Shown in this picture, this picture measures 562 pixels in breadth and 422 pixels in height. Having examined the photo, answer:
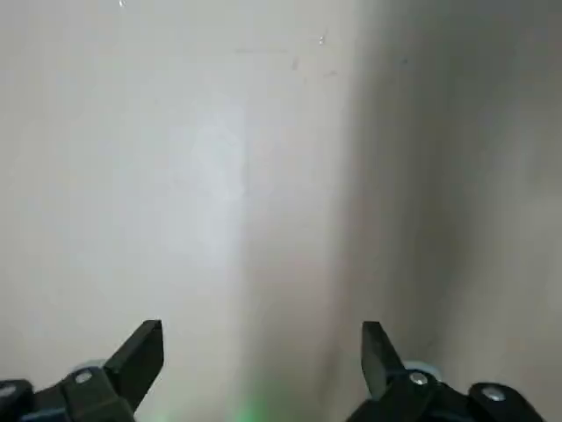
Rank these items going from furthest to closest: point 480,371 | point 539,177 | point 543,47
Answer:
point 480,371, point 539,177, point 543,47

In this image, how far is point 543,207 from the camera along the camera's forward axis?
1.392 ft

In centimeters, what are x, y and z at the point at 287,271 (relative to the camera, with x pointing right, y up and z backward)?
(0.7, -7.9, -49.1)

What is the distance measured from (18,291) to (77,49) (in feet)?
1.30

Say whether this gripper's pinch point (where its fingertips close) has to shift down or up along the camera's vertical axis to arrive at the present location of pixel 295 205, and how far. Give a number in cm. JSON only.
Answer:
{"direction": "up", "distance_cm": 6.5}

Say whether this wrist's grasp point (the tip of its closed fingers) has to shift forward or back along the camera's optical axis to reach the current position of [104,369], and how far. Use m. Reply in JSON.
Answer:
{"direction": "back", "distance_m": 0.049}

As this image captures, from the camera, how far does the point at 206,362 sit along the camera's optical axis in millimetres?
562

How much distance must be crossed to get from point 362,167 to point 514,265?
0.810ft

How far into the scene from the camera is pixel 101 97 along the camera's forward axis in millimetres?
434

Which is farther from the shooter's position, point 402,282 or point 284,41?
point 402,282

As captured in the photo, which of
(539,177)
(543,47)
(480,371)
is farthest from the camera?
(480,371)

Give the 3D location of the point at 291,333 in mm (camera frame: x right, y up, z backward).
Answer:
(15, -182, -526)

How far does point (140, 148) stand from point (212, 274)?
0.667ft

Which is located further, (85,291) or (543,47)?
(85,291)

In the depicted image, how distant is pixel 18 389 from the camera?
9.2cm

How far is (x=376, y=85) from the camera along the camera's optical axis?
39.9 centimetres

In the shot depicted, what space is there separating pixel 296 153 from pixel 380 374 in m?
0.35

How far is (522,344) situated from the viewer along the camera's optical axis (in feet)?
1.61

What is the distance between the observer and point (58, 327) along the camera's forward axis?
568 millimetres

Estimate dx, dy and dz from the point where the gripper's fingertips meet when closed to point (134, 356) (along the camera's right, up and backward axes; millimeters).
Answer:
(-42, 3, 41)

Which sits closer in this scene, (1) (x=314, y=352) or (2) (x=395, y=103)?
(2) (x=395, y=103)

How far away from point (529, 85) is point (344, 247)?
0.937ft

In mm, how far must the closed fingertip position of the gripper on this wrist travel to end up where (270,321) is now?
384

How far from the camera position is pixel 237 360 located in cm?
55.5

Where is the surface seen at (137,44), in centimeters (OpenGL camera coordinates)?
(-17.6, 20.7, -40.9)

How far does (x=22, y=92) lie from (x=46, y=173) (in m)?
0.11

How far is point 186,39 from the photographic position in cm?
40.2
